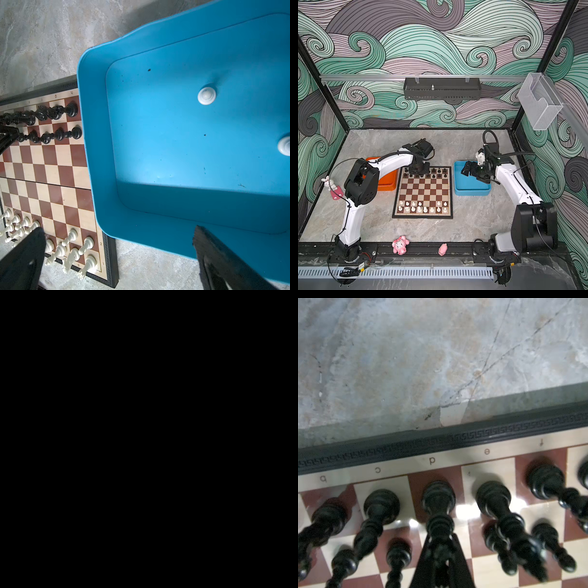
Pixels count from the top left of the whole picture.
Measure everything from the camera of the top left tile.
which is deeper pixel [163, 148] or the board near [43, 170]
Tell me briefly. The board near [43, 170], by depth.
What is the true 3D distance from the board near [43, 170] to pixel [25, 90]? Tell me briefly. roughly 13.9 centimetres
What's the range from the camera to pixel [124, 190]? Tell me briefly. Estimated at 22.4 centimetres.
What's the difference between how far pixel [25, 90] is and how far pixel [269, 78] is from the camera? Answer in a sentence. The gap is 10.1 centimetres.
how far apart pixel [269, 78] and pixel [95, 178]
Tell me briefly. Around 18.4 centimetres, point to point.
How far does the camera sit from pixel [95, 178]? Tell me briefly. 17.6 centimetres, roughly.
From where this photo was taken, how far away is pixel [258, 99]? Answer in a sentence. Its depth is about 16.4 centimetres.
